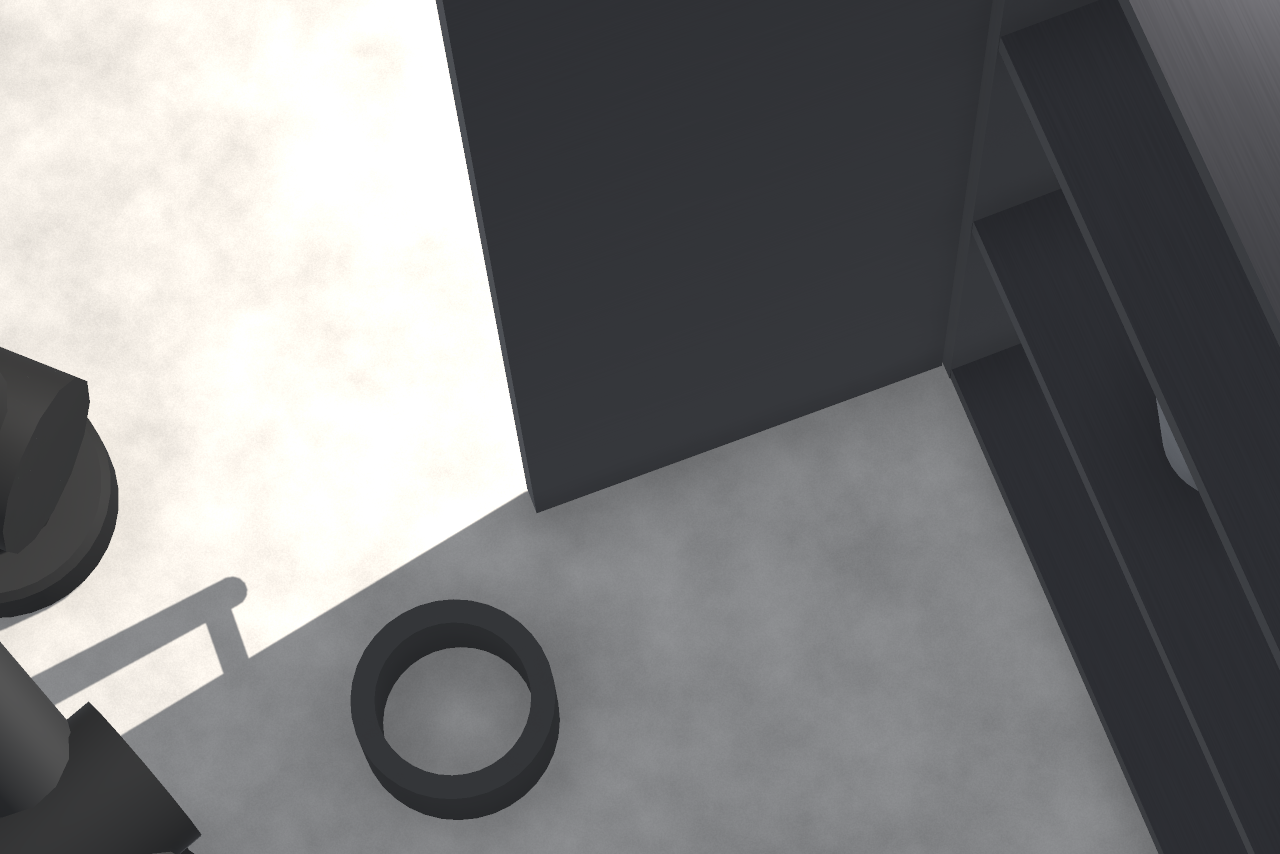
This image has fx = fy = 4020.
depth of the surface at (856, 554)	2.01 m
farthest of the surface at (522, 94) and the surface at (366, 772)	the surface at (366, 772)
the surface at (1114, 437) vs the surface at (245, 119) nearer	the surface at (1114, 437)
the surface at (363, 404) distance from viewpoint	2.04 m
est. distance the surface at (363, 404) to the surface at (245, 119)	0.17 m
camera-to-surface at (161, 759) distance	1.99 m
